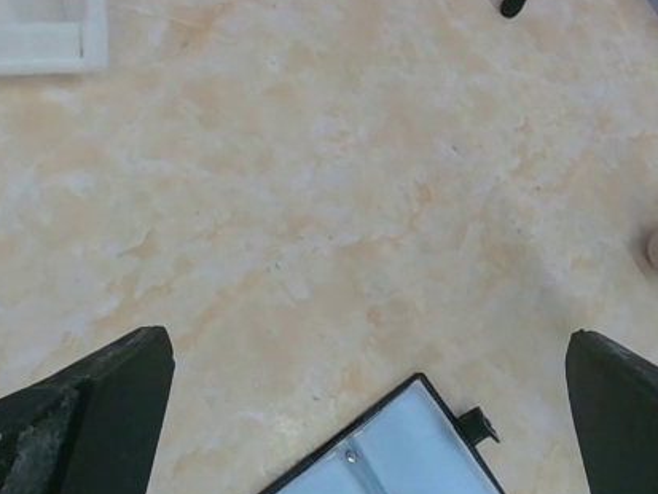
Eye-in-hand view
- Has the surface at x=230, y=43 got more than 0.3m of space between it and the camera?
- yes
- Need the closer of the surface at x=40, y=389 and the surface at x=497, y=281 to the camera. Answer in a sentence.
- Of the surface at x=40, y=389 and the surface at x=497, y=281, the shallower in depth is the surface at x=40, y=389.
- Determine whether the surface at x=104, y=80 or the surface at x=583, y=214 is closer to the camera. Answer in a sentence.
- Weighing the surface at x=104, y=80 against the surface at x=583, y=214 for camera distance, the nearer is the surface at x=104, y=80.
- What's the range from the camera to the surface at x=250, y=290? Answer in a sentence.
- Measured from the camera, the surface at x=250, y=290 is 0.438m away.
- Give me the depth of the surface at x=564, y=70. Answer in a sentence.
- The surface at x=564, y=70 sits 0.652m from the camera.
